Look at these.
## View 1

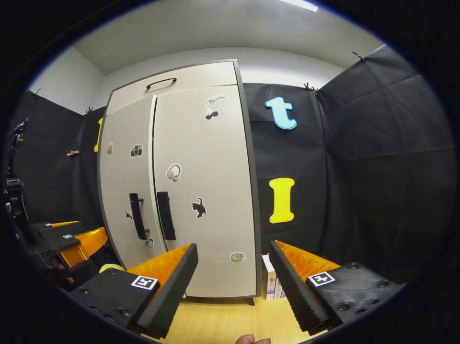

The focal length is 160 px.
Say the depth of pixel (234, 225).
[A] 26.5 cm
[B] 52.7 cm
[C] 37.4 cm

[C] 37.4 cm

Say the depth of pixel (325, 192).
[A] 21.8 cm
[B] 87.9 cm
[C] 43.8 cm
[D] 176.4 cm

[B] 87.9 cm

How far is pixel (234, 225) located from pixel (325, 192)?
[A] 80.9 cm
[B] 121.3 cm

[A] 80.9 cm

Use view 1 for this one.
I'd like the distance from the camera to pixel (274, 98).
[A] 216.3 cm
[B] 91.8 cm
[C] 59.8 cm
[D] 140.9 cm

[B] 91.8 cm

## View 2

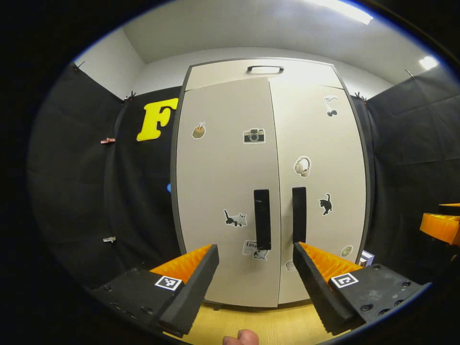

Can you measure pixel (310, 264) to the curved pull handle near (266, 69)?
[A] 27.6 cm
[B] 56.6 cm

[B] 56.6 cm

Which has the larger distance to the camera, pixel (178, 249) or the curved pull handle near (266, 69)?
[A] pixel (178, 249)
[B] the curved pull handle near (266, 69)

[A] pixel (178, 249)

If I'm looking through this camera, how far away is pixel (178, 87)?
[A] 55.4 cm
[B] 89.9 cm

[B] 89.9 cm

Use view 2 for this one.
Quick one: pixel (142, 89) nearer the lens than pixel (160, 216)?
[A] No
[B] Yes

[A] No

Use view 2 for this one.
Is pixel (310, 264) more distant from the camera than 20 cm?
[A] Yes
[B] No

[B] No

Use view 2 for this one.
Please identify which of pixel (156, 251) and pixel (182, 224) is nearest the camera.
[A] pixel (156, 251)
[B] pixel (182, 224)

[B] pixel (182, 224)

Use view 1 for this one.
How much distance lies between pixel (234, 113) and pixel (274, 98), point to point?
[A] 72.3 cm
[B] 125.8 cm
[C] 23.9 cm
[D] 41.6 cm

[A] 72.3 cm

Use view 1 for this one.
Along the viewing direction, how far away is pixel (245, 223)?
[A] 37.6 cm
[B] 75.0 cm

[A] 37.6 cm

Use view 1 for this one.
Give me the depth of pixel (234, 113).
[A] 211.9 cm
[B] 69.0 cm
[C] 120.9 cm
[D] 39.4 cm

[D] 39.4 cm

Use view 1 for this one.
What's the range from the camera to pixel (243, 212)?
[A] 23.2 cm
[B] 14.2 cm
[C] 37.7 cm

[C] 37.7 cm

